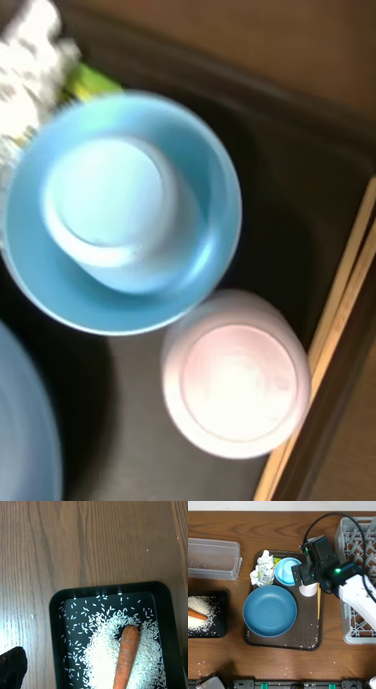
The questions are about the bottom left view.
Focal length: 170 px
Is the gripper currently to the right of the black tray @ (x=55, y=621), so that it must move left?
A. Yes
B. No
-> A
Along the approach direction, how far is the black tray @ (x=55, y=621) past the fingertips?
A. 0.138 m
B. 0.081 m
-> A
